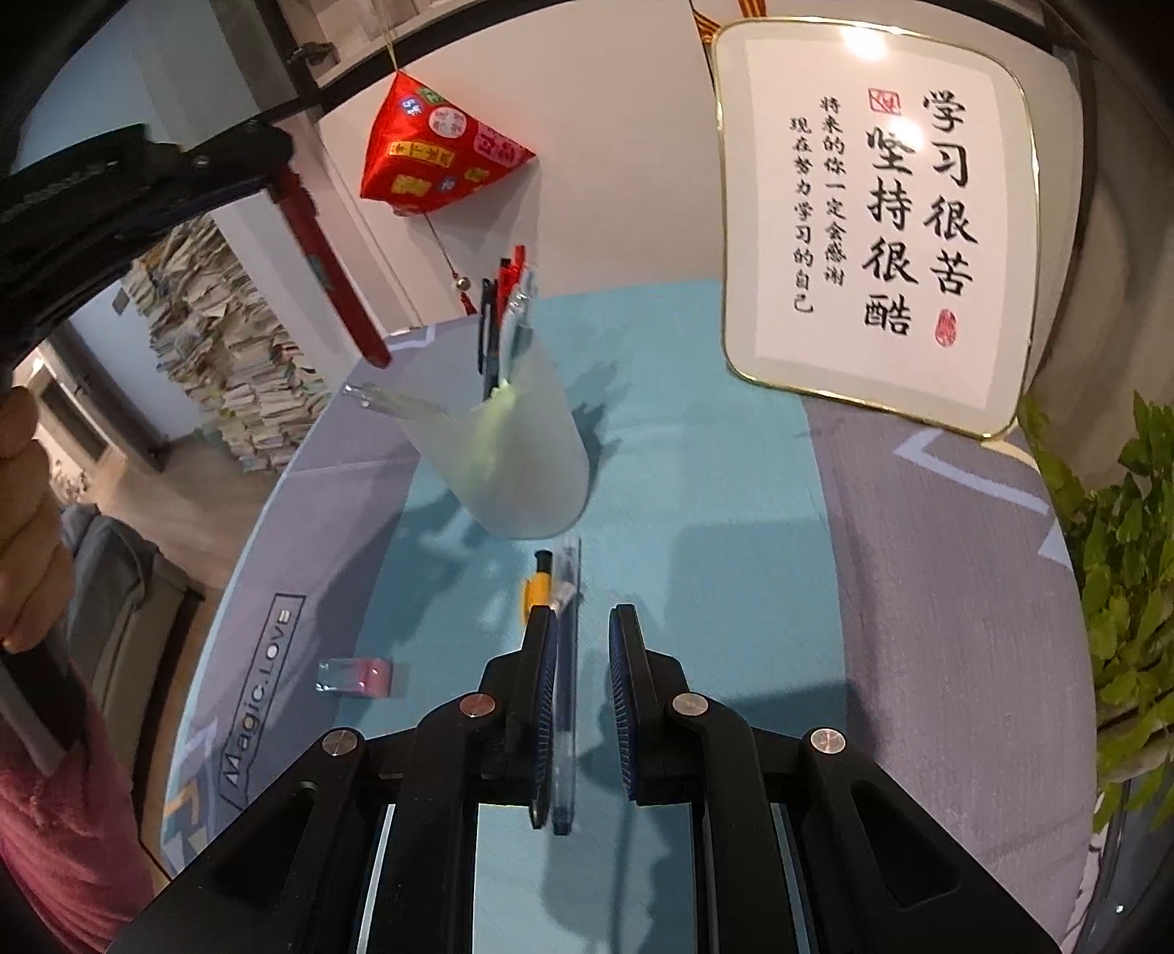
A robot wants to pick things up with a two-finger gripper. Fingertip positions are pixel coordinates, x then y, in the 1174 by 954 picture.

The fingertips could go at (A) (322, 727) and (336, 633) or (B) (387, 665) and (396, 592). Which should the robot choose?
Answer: A

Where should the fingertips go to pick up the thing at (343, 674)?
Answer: [[307, 671], [412, 677]]

